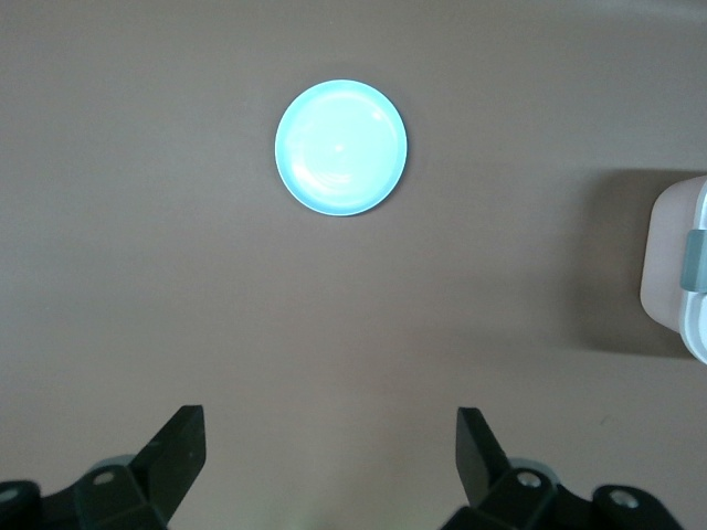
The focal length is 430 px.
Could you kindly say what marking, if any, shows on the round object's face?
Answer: No pattern, just shiny highlights
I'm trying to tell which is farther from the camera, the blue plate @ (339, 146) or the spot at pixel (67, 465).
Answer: The spot at pixel (67, 465)
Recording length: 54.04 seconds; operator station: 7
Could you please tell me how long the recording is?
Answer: The recording is 54.04 seconds long.
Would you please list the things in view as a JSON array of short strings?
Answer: ["round light blue dish or lid", "white container with a blue clip, partly in view", "two black gripper fingers"]
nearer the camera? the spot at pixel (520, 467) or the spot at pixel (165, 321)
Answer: The spot at pixel (520, 467)
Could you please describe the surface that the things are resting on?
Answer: They are resting on a plain, smooth, greyish-beige surface.
